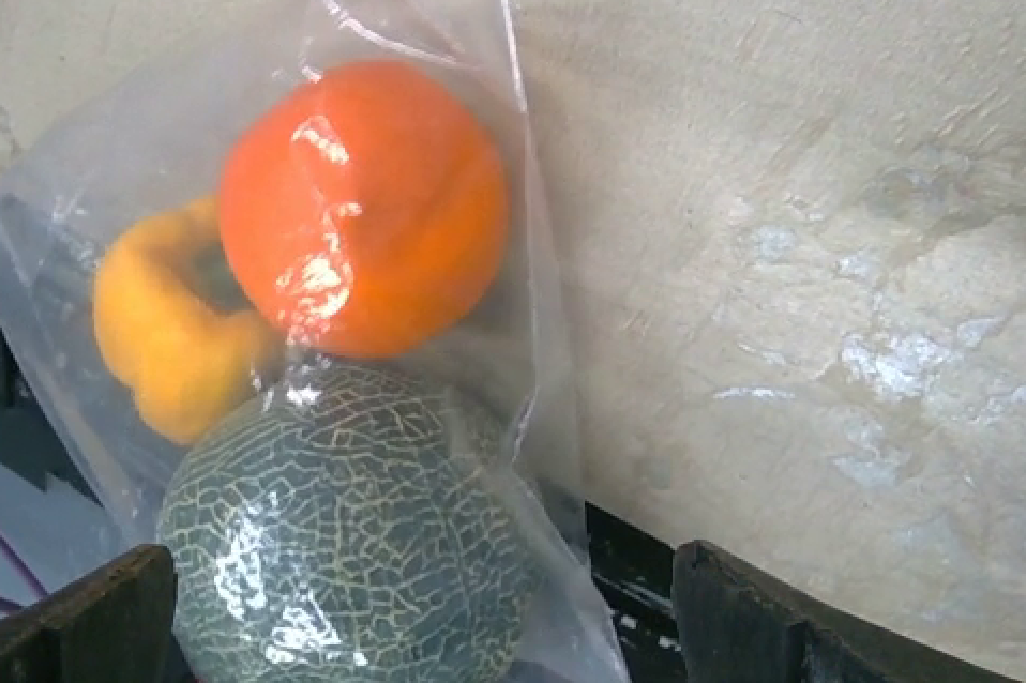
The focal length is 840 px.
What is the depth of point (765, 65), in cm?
20.3
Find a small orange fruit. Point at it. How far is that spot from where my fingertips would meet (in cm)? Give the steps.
Where the fingertips would meet: at (421, 556), depth ~ 15.0 cm
Small orange fruit: at (363, 198), depth ~ 19.8 cm
Ahead = object depth - fingertip depth = 19.8 - 15.0 = 4.8 cm
Right of the fingertips ~ -1.4 cm
Down from the fingertips ~ -7.9 cm
Straight-line distance = sqrt(ahead**2 + right**2 + down**2) = sqrt(4.8**2 + (-1.4)**2 + (-7.9)**2) = 9.3 cm
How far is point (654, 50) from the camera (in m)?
0.214
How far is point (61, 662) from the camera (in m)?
0.103
